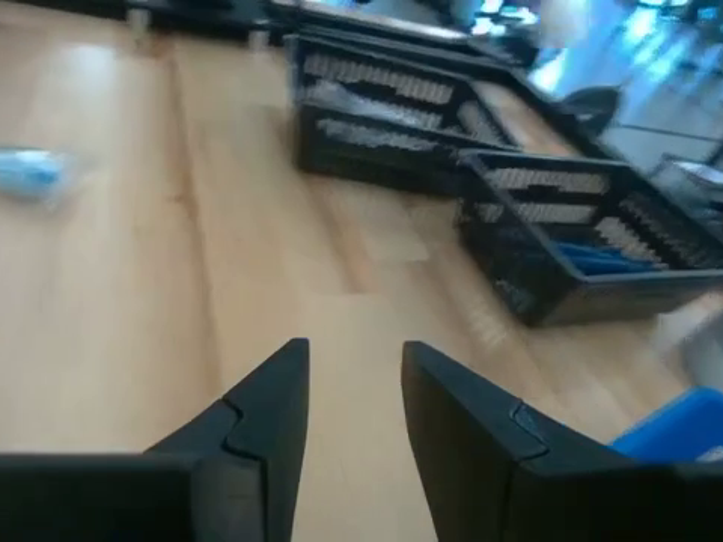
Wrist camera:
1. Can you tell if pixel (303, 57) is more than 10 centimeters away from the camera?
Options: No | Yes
Yes
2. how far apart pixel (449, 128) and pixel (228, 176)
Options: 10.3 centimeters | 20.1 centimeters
20.1 centimeters
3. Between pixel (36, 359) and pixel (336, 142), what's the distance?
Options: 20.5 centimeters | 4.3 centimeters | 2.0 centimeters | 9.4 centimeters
20.5 centimeters
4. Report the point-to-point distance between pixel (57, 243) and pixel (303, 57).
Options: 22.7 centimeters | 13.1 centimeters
22.7 centimeters
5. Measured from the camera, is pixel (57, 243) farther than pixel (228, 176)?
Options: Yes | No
No
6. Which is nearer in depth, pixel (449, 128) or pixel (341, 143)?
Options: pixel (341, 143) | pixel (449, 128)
pixel (341, 143)
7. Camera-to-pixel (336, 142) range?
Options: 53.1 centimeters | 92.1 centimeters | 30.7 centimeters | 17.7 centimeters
30.7 centimeters
